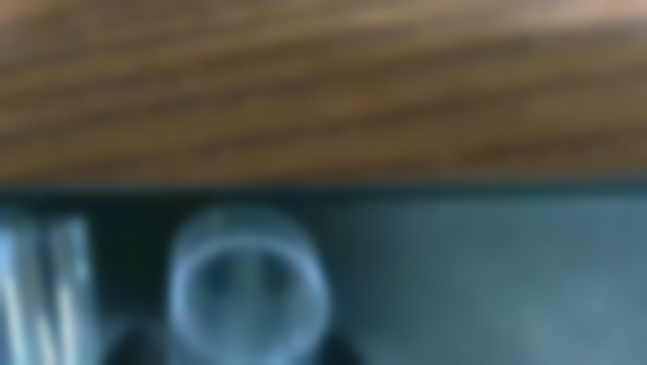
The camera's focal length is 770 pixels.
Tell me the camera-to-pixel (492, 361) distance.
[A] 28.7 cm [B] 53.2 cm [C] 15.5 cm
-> [C]
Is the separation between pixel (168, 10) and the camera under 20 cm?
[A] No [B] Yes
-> [B]
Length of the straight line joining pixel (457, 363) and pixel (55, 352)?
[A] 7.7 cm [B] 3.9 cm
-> [A]
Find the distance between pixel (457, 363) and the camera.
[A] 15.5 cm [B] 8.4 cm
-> [A]
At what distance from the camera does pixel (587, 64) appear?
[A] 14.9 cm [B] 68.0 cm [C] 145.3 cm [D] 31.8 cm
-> [A]
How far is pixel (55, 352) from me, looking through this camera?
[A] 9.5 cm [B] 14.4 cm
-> [B]
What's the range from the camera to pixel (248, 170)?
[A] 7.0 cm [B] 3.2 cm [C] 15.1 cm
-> [C]
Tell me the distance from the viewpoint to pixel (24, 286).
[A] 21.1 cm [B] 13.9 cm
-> [B]
